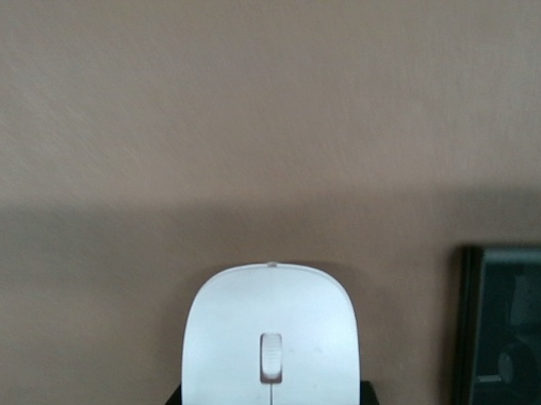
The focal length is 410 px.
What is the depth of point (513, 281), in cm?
13.6
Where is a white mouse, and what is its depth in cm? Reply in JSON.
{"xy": [271, 355], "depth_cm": 13.5}
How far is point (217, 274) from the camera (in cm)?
13.7
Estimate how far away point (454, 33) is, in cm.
13.4
